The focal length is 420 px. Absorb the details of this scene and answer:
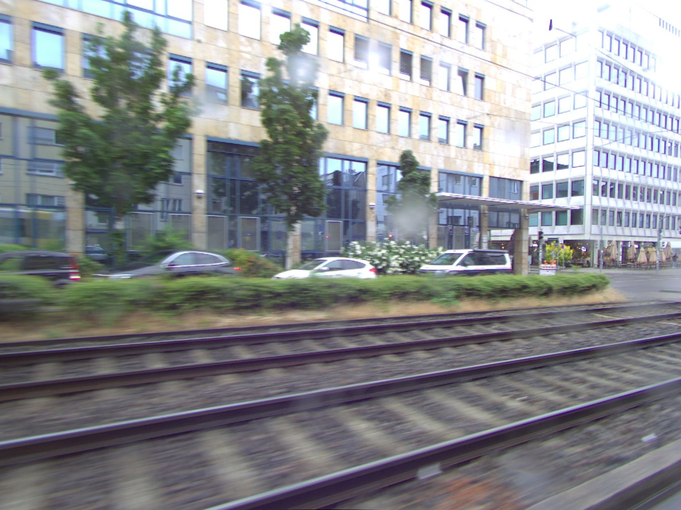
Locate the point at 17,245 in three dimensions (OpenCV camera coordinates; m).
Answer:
(-3.10, -0.09, 3.95)

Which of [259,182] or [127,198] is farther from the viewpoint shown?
[259,182]

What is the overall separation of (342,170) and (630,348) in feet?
59.2

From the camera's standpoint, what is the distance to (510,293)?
13307 millimetres

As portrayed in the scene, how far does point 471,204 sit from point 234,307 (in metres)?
24.1

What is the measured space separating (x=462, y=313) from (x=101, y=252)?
1468 cm

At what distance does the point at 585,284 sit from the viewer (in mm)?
15610

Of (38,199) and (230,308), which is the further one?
(38,199)

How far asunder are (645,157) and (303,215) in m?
55.6

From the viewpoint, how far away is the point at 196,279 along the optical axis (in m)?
8.15

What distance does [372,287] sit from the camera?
10.4 m

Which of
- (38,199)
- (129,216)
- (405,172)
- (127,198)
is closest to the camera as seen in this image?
(127,198)

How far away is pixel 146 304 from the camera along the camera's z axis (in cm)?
768

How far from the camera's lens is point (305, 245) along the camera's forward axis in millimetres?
22544

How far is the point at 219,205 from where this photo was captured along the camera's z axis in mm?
19886

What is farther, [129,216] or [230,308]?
[129,216]

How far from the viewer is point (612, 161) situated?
5237cm

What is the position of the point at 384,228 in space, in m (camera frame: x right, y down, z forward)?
(2.65, -1.52, 25.21)

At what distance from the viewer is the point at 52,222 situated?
16338mm

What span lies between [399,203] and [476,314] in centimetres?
1206

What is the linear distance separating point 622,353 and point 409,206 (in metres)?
14.7

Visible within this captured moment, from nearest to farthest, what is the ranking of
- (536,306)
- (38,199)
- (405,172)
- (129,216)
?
(536,306)
(38,199)
(129,216)
(405,172)

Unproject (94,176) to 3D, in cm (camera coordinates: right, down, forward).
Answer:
(-807, -248, 1356)
